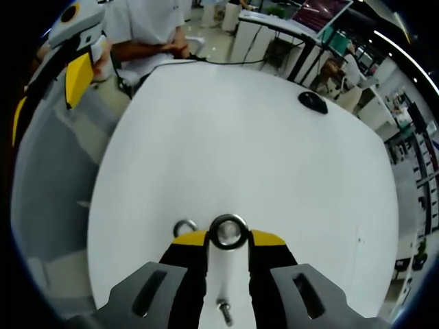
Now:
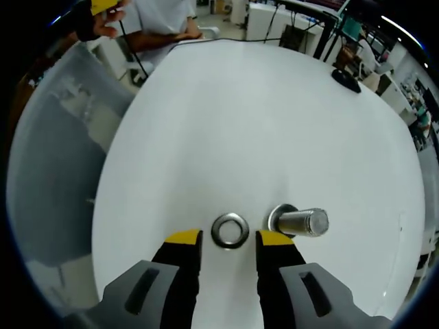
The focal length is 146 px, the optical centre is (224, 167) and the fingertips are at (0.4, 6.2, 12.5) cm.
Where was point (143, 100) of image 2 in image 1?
[132, 116]
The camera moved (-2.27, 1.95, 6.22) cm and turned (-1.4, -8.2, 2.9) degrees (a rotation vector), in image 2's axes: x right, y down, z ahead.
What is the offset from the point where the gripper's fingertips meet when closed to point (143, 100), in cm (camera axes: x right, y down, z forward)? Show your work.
Same point in image 1: (132, 116)
Lens distortion: too large to triangulate
Estimated depth ~ 19.0 cm
Right of the camera ~ -12.9 cm
Down from the camera ~ -10.8 cm
From the fingertips = (right, down, depth) - fingertips = (-12.9, -10.8, 19.0) - (0.4, 6.2, 12.5) = (-13.3, -17.0, 6.5) cm
Would the fingertips close on that exact spot? no
